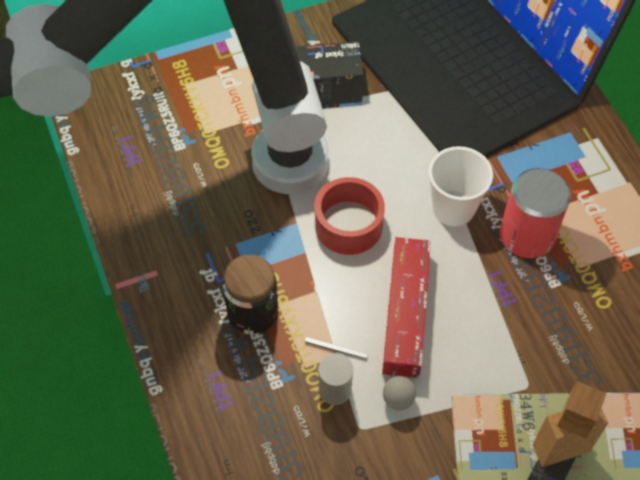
**Question:** please estimate depth for the spot at 340,19
**Answer:** Depth: 5.4 feet.

**Question:** Depth reading at the cylinder at 335,379?
**Answer:** Looks like 4.2 feet.

**Question:** Range to the can at 534,212?
**Answer:** Around 4.4 feet.

**Question:** Using depth, how far is the cylinder at 335,379 from the ball at 399,393?
**Answer:** Around 0.3 feet.

**Question:** Which sits closer to the camera, the spot at 442,195 or the block at 581,409, in this frame?
**Answer:** The block at 581,409, I think.

